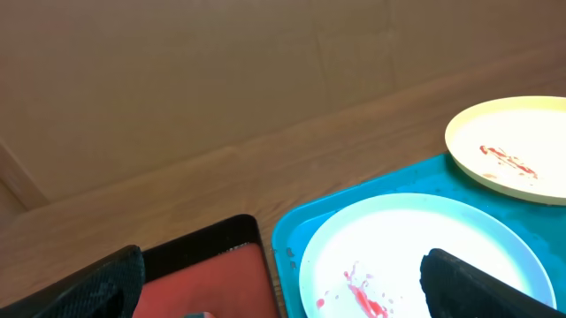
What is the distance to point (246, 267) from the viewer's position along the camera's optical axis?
1.026 feet

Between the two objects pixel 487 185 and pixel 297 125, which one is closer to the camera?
pixel 487 185

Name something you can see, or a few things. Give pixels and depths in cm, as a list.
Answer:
- yellow-green plate [513, 145]: 34.3 cm
- tray [292, 229]: 34.1 cm
- pale blue plate [416, 247]: 27.3 cm

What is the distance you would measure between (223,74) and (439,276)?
547 millimetres

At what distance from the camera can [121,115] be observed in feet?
1.884

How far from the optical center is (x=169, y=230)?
0.422 metres

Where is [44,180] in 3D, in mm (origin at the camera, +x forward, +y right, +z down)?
(612, -516, 45)

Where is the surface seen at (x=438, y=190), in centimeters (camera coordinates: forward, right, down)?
(33.4, 18.0, 3.6)

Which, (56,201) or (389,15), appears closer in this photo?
(389,15)

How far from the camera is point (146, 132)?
0.596m

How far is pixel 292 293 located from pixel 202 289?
102 millimetres

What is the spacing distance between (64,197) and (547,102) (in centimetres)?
88.5

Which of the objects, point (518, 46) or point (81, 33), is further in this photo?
point (518, 46)

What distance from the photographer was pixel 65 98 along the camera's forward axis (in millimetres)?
547

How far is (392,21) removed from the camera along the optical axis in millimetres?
566

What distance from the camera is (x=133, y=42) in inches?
20.48

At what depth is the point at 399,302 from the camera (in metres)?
0.235

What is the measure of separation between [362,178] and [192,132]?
14.92 inches
